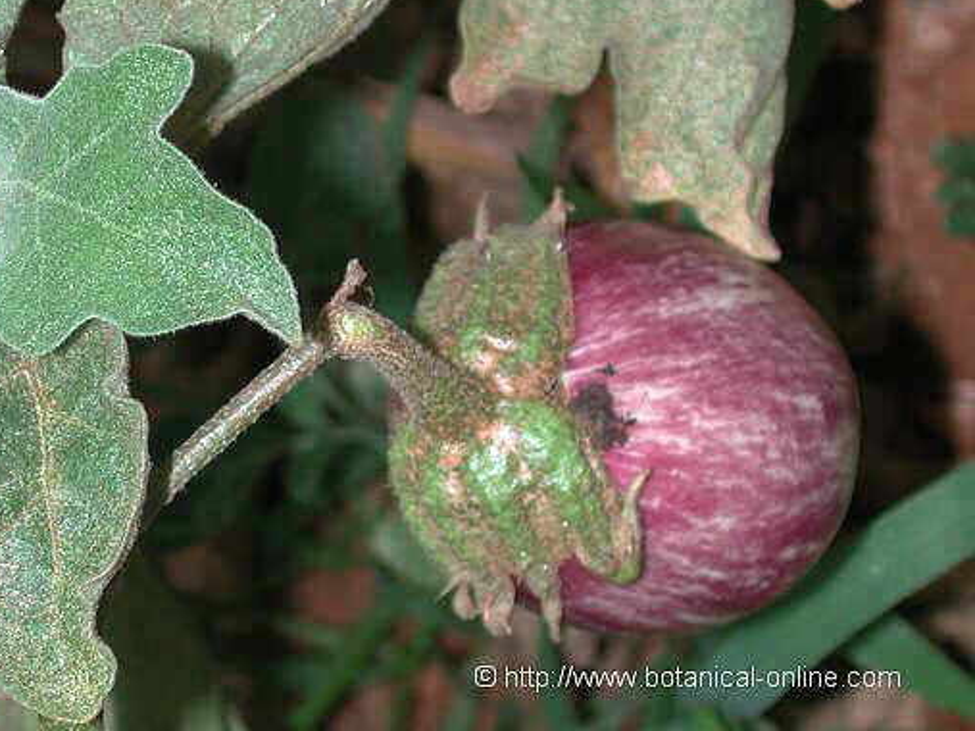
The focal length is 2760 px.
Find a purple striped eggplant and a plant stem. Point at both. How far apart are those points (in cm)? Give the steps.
Purple striped eggplant: pixel (614, 424), depth ≈ 49.8 cm
Plant stem: pixel (243, 412), depth ≈ 43.8 cm
Offset in the image plane ≈ 6.4 cm
Depth offset = 49.8 − 43.8 = 6.0 cm
Distance = √(offset in the image plane² + depth offset²) = √(6.4² + 6.0²) = 8.8 cm
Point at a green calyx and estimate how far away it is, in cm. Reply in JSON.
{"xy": [499, 426], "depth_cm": 49.5}
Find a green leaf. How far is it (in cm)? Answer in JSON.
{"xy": [2, 487], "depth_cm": 42.2}
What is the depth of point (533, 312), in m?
0.505
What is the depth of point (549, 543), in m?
0.501
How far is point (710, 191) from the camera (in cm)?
51.7
